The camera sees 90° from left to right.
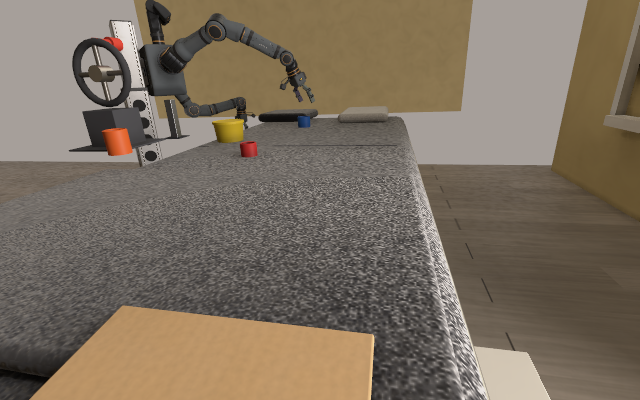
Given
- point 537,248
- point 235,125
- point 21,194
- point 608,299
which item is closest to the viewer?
point 235,125

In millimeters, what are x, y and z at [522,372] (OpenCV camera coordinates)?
(277, 236, 436)

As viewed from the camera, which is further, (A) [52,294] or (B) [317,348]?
(A) [52,294]

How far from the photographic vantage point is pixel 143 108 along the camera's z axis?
5.348 feet

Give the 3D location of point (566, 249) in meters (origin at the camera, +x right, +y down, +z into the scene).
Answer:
(1.365, 0.274, 1.765)

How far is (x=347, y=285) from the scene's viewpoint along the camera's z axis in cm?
31.6

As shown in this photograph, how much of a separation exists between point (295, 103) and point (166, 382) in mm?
9587

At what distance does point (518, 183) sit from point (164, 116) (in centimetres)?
1042.9

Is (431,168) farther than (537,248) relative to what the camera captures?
Yes

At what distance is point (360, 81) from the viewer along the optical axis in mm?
8745

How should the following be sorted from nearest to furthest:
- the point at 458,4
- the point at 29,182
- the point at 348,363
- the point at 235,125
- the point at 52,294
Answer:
the point at 348,363
the point at 52,294
the point at 235,125
the point at 29,182
the point at 458,4

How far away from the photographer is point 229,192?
60.4 centimetres

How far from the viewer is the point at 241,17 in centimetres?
878.4

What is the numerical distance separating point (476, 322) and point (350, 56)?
8497 mm

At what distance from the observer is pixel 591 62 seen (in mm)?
2575

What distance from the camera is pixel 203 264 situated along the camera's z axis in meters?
0.365

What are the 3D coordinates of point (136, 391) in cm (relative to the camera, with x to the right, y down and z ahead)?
(-12.0, 12.5, 20.8)

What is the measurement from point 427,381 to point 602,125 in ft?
10.180

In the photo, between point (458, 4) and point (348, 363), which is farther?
point (458, 4)

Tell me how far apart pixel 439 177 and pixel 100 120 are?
2840mm

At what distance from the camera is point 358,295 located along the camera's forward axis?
301mm

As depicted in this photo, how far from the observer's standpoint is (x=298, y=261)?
0.362 m

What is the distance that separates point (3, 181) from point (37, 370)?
16.058 ft
